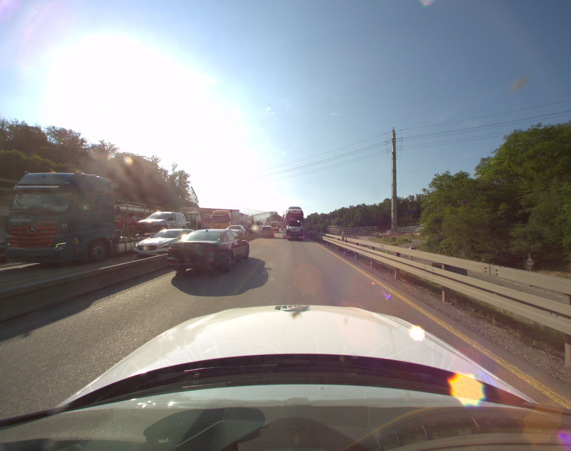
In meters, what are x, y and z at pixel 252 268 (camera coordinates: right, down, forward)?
(-1.34, 1.58, 7.78)

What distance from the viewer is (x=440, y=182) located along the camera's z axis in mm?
59103

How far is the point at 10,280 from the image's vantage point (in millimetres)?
6268

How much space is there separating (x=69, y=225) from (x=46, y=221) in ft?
2.49

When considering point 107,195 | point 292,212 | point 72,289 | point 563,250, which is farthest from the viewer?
point 563,250

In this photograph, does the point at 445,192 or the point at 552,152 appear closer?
the point at 552,152

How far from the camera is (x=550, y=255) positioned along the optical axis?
33.7 meters

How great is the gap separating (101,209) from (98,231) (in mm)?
1003

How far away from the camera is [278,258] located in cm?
1008

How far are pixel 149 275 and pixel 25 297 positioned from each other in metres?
2.95

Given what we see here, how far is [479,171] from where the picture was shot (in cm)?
6166

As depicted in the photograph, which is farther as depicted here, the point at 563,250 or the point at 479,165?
the point at 479,165

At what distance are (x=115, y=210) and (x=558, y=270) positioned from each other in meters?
50.8

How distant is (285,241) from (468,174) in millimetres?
66588

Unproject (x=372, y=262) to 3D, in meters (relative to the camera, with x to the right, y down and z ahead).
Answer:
(3.29, 1.49, 8.46)

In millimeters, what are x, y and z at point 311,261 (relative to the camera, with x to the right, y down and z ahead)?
(958, 1584, 9275)

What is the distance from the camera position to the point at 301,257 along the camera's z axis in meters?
10.5

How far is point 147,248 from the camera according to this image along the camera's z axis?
32.6ft

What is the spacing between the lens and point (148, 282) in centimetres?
582

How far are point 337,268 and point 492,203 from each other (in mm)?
57239

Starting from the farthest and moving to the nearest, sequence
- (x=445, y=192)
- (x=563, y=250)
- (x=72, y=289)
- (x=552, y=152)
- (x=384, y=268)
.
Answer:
(x=445, y=192)
(x=552, y=152)
(x=563, y=250)
(x=384, y=268)
(x=72, y=289)

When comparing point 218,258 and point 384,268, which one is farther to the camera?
point 384,268

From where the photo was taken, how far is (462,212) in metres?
44.2
